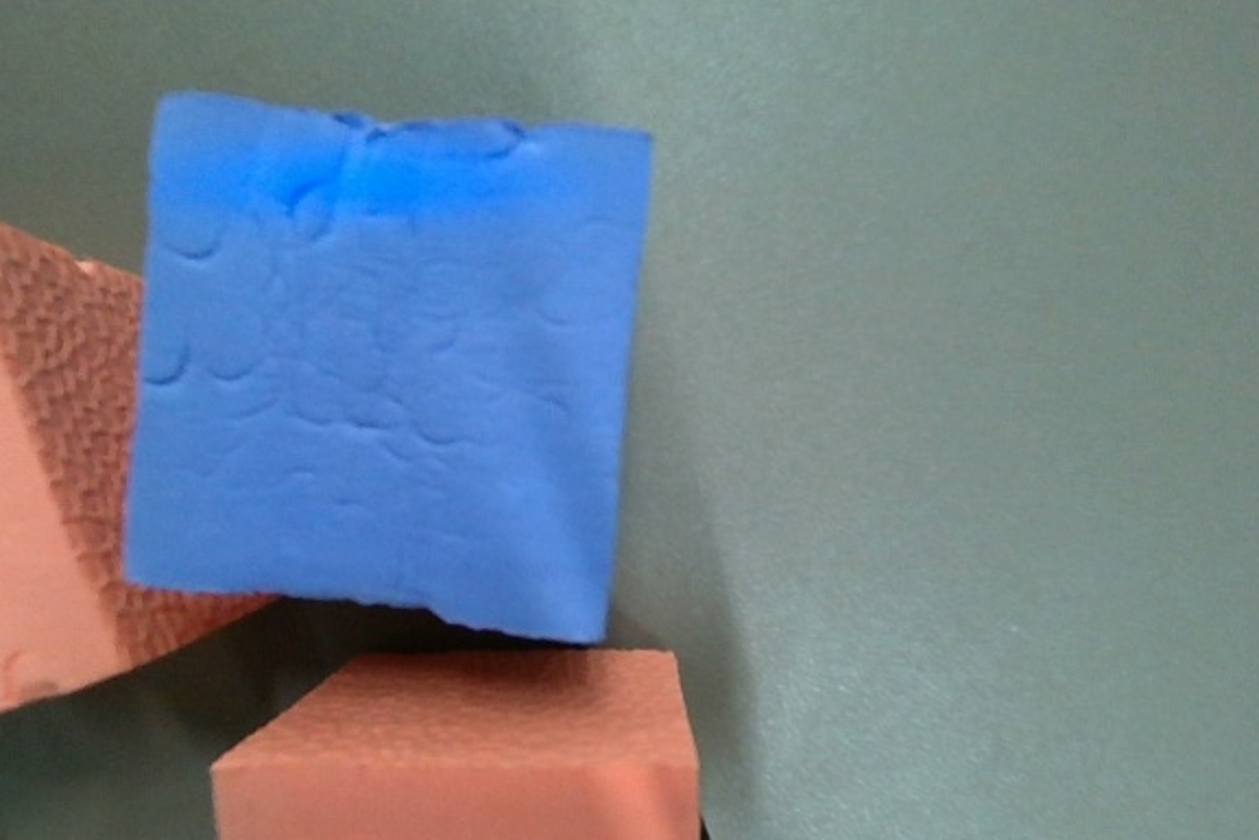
Vertical direction in the photo, the orange block at [461, 834] to the blue block at [382, 354]: up.
the way the blue block at [382, 354] has to move sideways to be horizontally centred in the shot: right.
